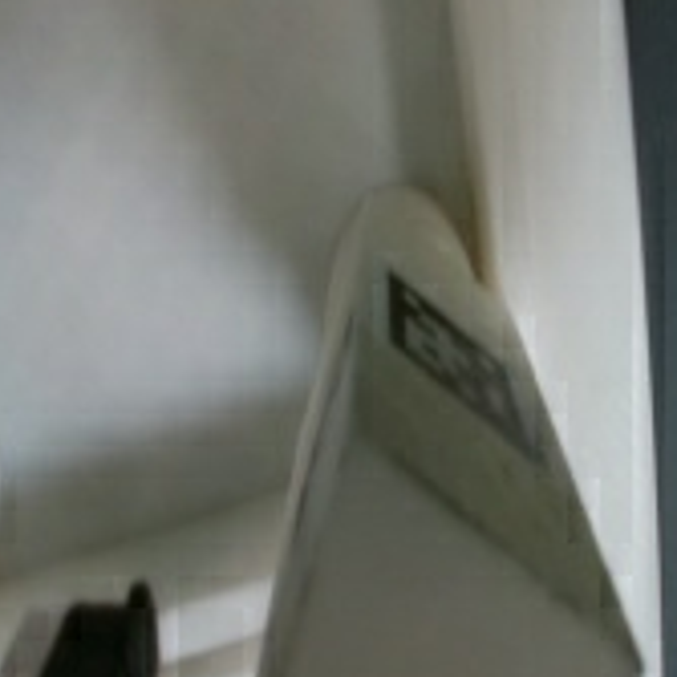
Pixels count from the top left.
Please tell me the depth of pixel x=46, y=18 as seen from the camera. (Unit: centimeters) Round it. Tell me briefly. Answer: Somewhere near 14 cm.
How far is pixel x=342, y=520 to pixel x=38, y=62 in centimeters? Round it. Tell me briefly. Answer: 11 cm or so.
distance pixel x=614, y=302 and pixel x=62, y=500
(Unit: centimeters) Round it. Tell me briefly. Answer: Somewhere around 13 cm.
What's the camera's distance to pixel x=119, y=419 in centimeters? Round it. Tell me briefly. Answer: Approximately 15 cm.
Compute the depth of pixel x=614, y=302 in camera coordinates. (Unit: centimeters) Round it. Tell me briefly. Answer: Its depth is about 12 cm.
